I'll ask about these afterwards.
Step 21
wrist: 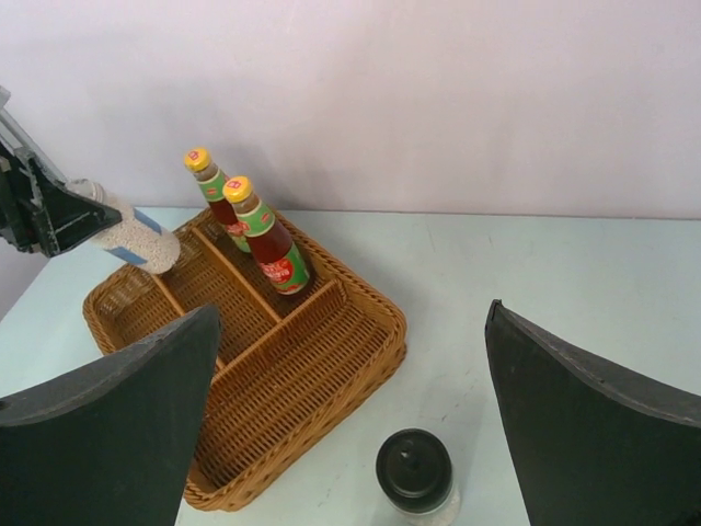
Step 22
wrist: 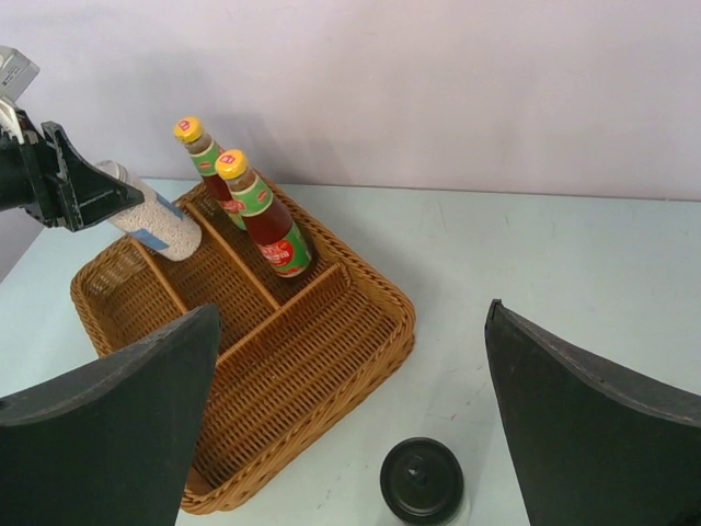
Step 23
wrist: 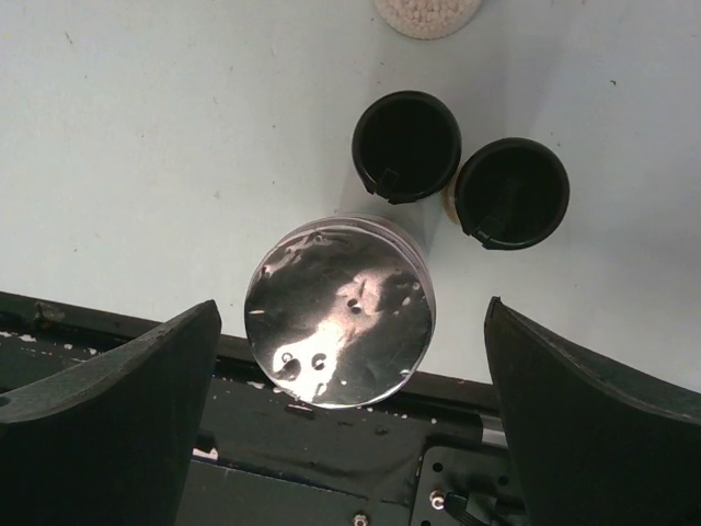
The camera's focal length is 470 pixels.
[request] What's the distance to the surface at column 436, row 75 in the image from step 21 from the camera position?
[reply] 0.544 metres
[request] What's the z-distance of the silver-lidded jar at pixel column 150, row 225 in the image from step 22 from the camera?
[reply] 0.547 metres
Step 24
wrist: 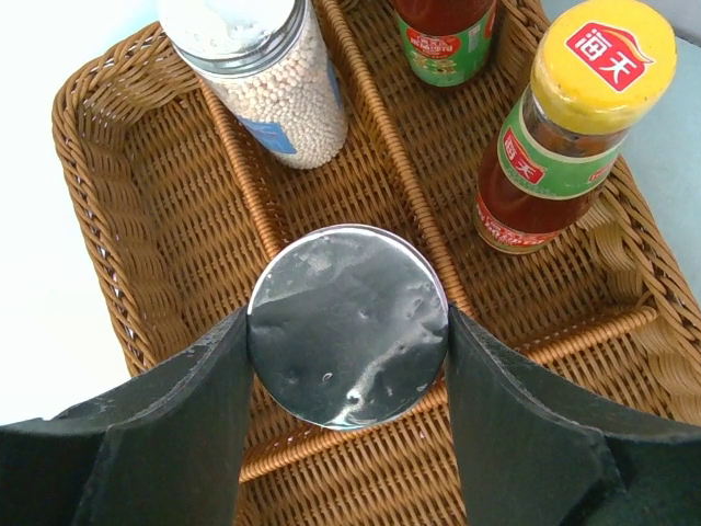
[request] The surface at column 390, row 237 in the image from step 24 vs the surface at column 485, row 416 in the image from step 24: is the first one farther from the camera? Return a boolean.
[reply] true
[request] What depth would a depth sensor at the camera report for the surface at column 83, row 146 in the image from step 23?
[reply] 0.301 metres
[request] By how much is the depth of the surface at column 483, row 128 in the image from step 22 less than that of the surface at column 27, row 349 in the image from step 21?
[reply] 0.163 metres
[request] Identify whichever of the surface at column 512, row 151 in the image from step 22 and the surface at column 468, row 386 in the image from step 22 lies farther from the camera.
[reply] the surface at column 512, row 151 in the image from step 22
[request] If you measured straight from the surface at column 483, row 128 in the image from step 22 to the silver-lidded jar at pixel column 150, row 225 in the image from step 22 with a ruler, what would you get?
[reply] 0.407 metres
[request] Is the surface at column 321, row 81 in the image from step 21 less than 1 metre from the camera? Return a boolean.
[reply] true
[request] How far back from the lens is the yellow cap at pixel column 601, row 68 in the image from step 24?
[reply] 0.115 metres
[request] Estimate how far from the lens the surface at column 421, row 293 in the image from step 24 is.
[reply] 0.128 metres
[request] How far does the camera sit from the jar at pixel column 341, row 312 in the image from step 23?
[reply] 0.144 metres
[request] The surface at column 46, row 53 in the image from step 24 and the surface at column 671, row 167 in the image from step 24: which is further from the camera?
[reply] the surface at column 46, row 53 in the image from step 24
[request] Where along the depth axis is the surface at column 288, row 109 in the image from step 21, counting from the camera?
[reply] 0.639 metres
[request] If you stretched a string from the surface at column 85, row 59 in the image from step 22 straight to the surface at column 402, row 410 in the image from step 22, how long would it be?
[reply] 0.631 metres
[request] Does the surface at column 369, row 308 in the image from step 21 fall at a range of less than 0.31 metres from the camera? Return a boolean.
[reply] false
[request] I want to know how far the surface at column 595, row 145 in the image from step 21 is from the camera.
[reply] 0.556 metres
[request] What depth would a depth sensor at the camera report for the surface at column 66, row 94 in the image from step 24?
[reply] 0.298 metres
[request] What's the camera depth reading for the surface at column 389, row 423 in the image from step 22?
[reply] 0.483 metres
